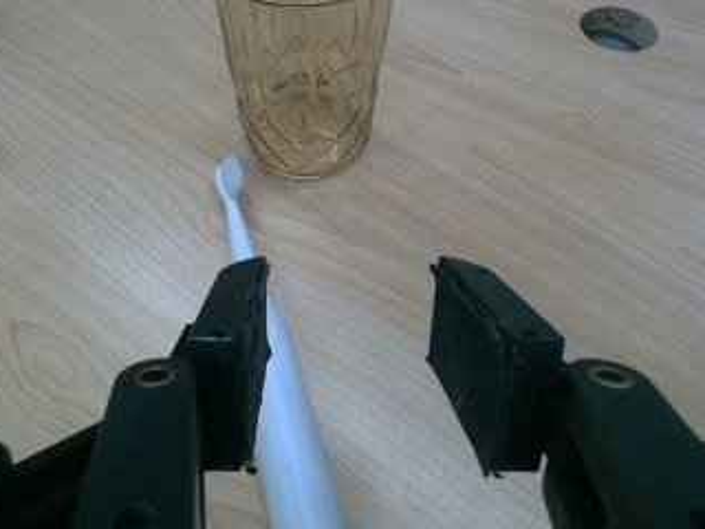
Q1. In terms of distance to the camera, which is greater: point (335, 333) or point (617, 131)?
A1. point (617, 131)

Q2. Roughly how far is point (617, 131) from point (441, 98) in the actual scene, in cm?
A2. 10

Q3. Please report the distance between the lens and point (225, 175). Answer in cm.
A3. 24

